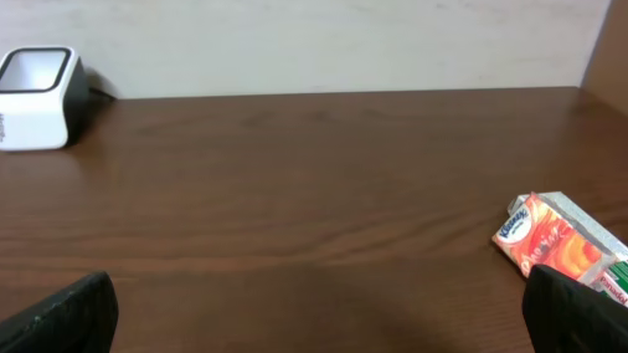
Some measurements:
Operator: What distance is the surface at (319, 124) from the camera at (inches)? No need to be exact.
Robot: 21 inches
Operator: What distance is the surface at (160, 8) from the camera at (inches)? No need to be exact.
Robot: 21 inches
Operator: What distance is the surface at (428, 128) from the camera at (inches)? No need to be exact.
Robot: 21 inches
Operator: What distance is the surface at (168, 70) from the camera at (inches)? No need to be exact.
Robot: 23 inches
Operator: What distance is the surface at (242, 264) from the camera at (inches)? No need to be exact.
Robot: 13 inches
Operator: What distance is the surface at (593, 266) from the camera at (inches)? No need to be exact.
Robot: 11 inches
